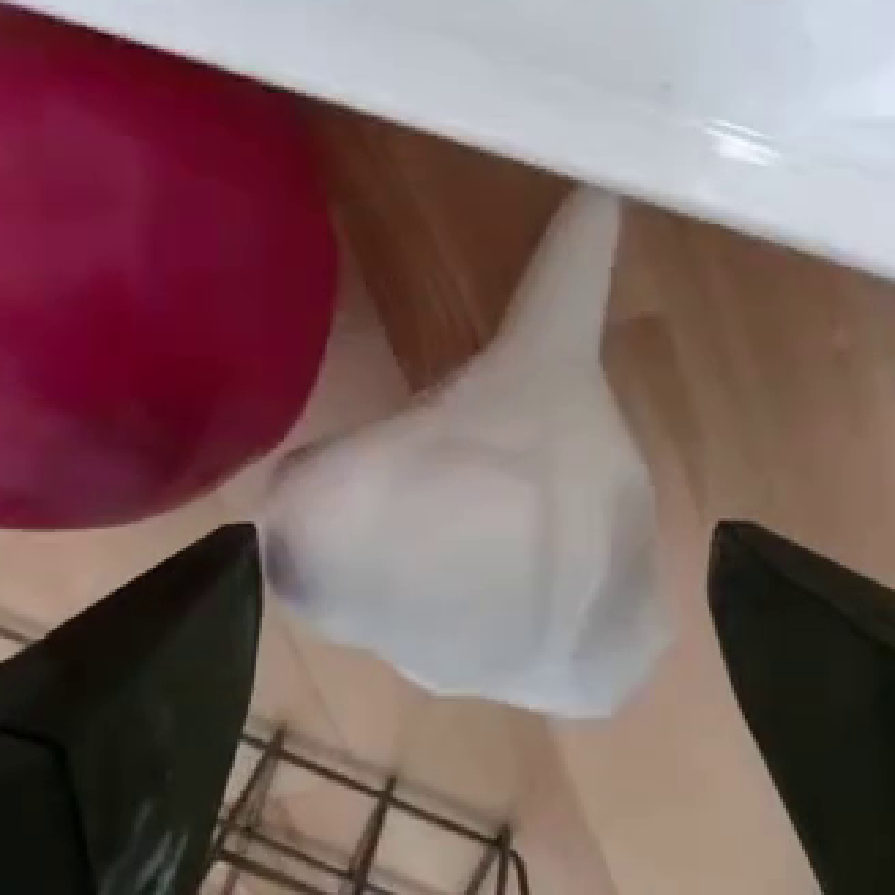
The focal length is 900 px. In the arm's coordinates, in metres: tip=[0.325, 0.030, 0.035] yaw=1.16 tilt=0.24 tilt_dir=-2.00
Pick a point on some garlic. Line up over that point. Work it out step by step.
Garlic: pixel (489, 533)
Going straight down, the gripper lands at: (482, 563)
Gap right in the image ~ 0.001 m
Gap up in the image ~ 0.006 m
Image right, in the arm's axes = (cos(yaw), sin(yaw)) = (cos(1.16), sin(1.16)) = (0.399, 0.917)
Image up, in the arm's axes = (-sin(yaw), cos(yaw)) = (-0.917, 0.399)
Move = gap right * image right + gap up * image up = 0.001 * (0.399, 0.917) + 0.006 * (-0.917, 0.399) = (-0.005, 0.003) m
Target = tip + move = (0.325, 0.030) + (-0.005, 0.003) = (0.320, 0.033) m
Distance to move = sqrt((-0.005)**2 + 0.003**2) = 0.006 m
Lined up already (within 0.02 m)? 0.006 < 0.02, so yes
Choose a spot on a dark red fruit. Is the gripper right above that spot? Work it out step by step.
Dark red fruit: pixel (69, 257)
Going straight down, the gripper lands at: (482, 563)
Gap right in the image ~ -0.042 m
Gap up in the image ~ 0.038 m
Image right, in the arm's axes = (cos(yaw), sin(yaw)) = (cos(1.16), sin(1.16)) = (0.399, 0.917)
Image up, in the arm's axes = (-sin(yaw), cos(yaw)) = (-0.917, 0.399)
Move = gap right * image right + gap up * image up = -0.042 * (0.399, 0.917) + 0.038 * (-0.917, 0.399) = (-0.052, -0.023) m
Target = tip + move = (0.325, 0.030) + (-0.052, -0.023) = (0.273, 0.007) m
Distance to move = sqrt((-0.052)**2 + (-0.023)**2) = 0.057 m
Lined up (within 0.02 m)? 0.057 >= 0.02, so no
